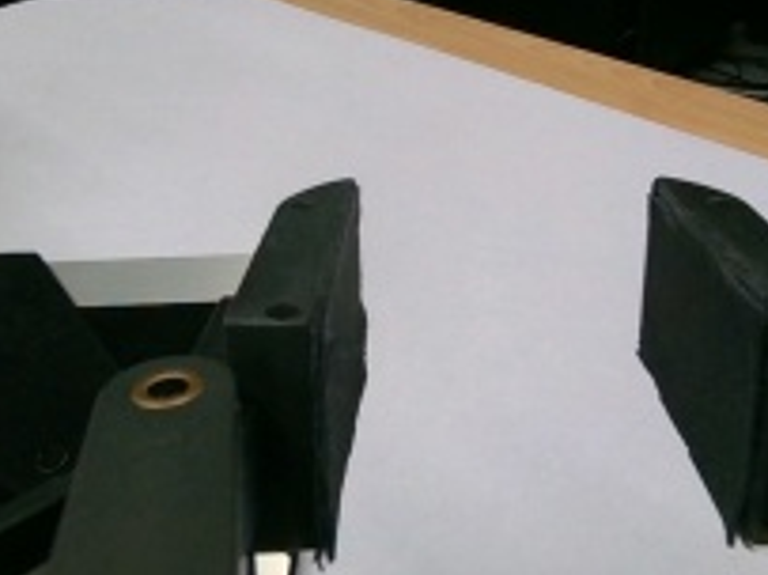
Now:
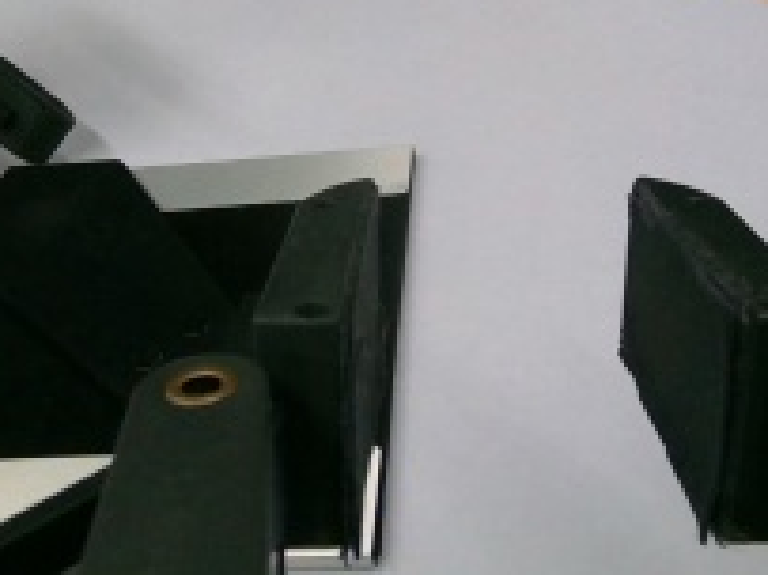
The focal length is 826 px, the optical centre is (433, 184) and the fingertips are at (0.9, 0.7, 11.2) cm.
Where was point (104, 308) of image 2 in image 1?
[8, 404]
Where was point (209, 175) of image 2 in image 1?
[129, 273]
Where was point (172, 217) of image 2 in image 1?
[88, 312]
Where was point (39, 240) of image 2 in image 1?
out of view
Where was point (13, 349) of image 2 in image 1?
out of view
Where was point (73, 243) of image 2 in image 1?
out of view
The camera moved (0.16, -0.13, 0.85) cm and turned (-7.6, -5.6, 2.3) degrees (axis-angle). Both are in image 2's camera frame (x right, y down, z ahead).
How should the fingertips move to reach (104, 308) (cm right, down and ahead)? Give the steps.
Match in image 1: (8, 404)
Lens distortion: small, but the point shifts too little to triangulate reliably
Estimated depth ≈ 25.9 cm
Right of the camera = (x - centre x) * depth / focal length = (104 - 433) * 25.9 / 826 = -10.3 cm
Down from the camera = (y - centre y) * depth / focal length = (308 - 184) * 25.9 / 826 = 3.9 cm
Offset = (right, down, depth) - fingertips = (-10.3, 3.9, 25.9) - (0.9, 0.7, 11.2) = (-11.2, 3.2, 14.7) cm
Between the fingers? no
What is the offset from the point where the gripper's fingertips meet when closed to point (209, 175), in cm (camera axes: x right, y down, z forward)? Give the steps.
Match in image 1: (129, 273)
Lens distortion: small, but the point shifts too little to triangulate reliably
Estimated depth ≈ 31.6 cm
Right of the camera = (x - centre x) * depth / focal length = (209 - 433) * 31.6 / 826 = -8.6 cm
Down from the camera = (y - centre y) * depth / focal length = (175 - 184) * 31.6 / 826 = -0.3 cm
Offset = (right, down, depth) - fingertips = (-8.6, -0.3, 31.6) - (0.9, 0.7, 11.2) = (-9.5, -1.0, 20.4) cm
Between the fingers? no
